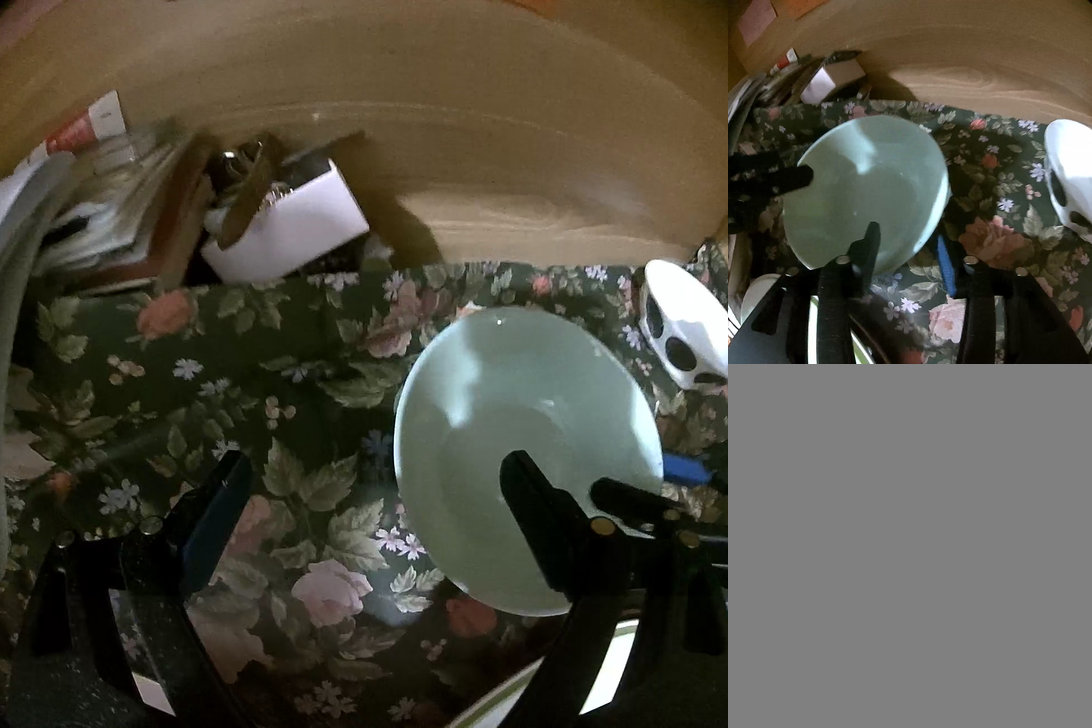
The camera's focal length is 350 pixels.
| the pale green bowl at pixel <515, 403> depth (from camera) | 172mm |
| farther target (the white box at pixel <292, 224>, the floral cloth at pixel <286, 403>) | the floral cloth |
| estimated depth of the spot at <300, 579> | 137mm |
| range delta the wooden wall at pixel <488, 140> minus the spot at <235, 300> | 57mm |
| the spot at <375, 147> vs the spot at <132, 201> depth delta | 84mm |
